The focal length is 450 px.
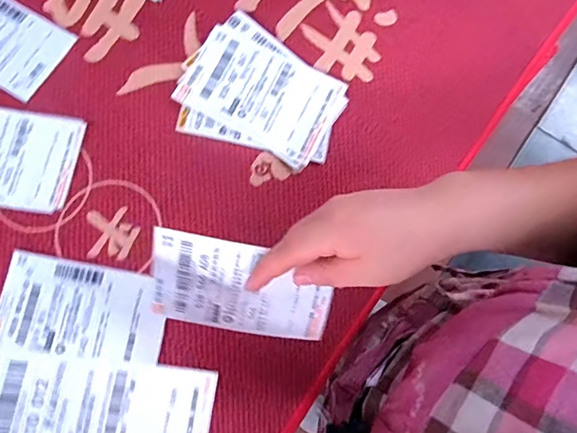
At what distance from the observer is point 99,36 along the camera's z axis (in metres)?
0.40

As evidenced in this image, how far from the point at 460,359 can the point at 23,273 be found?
0.32 metres

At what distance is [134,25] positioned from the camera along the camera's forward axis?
1.340 feet

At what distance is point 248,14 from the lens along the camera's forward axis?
0.41 m

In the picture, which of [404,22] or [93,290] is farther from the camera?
[404,22]

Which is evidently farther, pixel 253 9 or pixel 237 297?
pixel 253 9

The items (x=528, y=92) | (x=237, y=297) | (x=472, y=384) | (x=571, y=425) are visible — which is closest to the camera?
(x=571, y=425)

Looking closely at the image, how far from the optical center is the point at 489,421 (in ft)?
0.71

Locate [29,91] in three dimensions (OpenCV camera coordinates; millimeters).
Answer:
(-229, -111, 388)

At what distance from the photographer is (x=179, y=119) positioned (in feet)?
1.26

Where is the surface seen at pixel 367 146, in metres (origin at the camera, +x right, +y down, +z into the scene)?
(0.071, -0.063, 0.412)

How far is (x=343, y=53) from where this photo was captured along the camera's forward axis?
41.3cm

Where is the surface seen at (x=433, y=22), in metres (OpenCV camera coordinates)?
(0.139, -0.186, 0.445)

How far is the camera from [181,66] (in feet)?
1.29

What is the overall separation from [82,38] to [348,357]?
0.40 meters

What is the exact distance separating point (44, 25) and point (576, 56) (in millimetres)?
1443

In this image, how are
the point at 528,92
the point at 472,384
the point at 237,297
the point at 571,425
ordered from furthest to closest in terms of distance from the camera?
the point at 528,92
the point at 237,297
the point at 472,384
the point at 571,425

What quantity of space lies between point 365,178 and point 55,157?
268 mm

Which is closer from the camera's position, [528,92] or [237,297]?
[237,297]

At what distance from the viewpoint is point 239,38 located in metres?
0.40

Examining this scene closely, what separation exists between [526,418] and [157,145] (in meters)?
0.32

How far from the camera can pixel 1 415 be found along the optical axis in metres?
0.22

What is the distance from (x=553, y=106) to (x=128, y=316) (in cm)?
140.4
